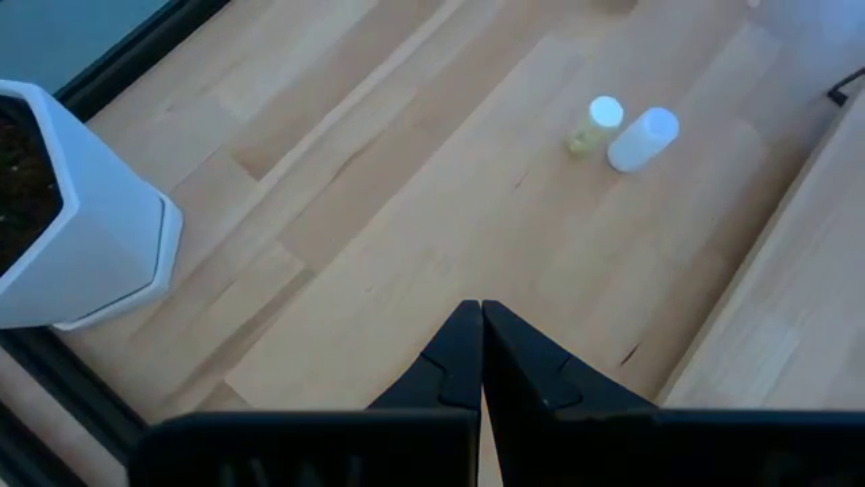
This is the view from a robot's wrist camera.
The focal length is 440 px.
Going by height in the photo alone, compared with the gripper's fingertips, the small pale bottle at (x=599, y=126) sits higher.
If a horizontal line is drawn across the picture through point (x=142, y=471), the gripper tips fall above it.
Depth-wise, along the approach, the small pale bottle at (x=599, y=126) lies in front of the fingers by 26.0 centimeters.
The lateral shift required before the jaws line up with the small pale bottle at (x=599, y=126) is 11.7 centimeters to the right.
